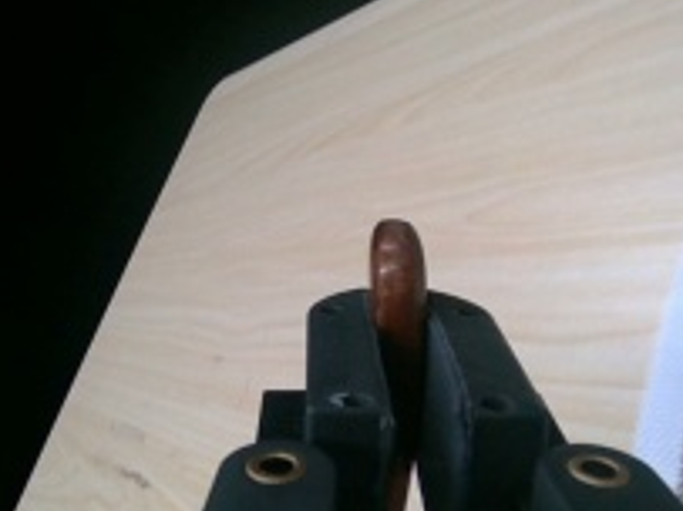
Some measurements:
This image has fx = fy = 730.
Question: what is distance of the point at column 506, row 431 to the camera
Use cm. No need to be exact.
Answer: roughly 7 cm

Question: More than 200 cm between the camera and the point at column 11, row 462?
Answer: no

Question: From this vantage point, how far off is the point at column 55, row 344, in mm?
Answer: roughly 1159 mm

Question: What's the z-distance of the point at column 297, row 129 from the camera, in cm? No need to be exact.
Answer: roughly 49 cm

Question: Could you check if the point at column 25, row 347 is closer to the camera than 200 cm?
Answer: yes

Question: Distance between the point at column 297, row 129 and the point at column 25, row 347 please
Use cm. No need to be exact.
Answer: roughly 83 cm

